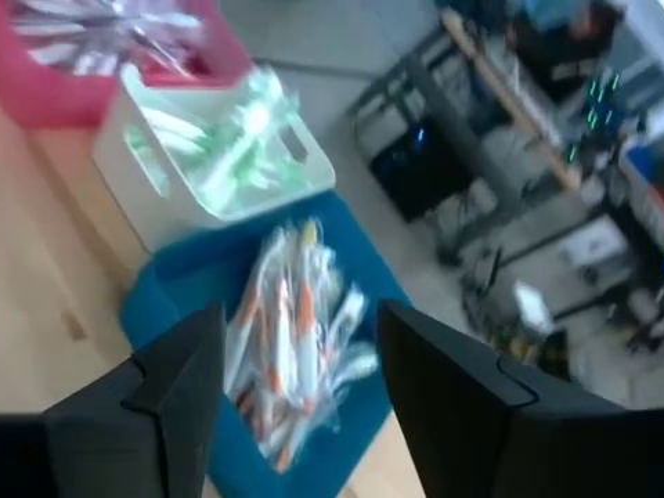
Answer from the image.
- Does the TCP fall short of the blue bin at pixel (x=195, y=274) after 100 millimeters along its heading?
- Yes
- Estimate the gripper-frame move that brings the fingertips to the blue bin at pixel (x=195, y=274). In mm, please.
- 71 millimeters left, 96 millimeters down, 244 millimeters forward
